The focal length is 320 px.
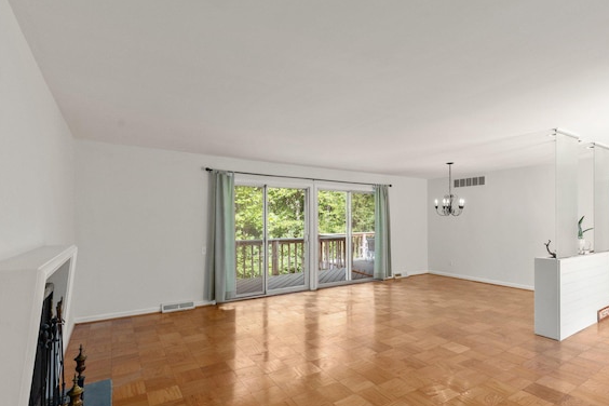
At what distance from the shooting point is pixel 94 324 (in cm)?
432

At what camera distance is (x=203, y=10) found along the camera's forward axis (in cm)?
163

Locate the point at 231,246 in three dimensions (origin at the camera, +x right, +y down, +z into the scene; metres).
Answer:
(-1.19, 0.73, 5.31)

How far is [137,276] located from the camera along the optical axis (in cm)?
472

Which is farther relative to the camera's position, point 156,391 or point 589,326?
point 589,326

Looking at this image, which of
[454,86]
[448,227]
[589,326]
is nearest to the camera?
[454,86]

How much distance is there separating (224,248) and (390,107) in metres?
3.46

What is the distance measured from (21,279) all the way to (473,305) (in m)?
5.59

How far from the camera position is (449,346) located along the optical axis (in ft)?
11.2

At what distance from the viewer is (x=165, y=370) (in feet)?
9.90

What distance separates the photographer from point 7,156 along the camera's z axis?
160 centimetres

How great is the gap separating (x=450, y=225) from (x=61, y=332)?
746cm

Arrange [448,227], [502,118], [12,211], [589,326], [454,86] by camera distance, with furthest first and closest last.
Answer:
[448,227] > [589,326] > [502,118] > [454,86] > [12,211]

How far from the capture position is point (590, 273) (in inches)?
160

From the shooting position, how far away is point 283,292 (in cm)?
596

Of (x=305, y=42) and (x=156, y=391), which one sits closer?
(x=305, y=42)

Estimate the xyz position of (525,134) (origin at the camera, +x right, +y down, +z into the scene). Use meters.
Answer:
(2.70, -0.83, 3.76)

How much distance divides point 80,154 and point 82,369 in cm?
325

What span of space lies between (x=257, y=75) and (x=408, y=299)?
15.1 ft

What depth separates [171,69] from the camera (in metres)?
2.29

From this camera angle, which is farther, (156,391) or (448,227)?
(448,227)

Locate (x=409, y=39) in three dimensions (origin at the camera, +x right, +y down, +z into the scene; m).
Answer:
(0.61, -0.94, 1.82)

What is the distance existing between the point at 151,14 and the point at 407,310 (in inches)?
186
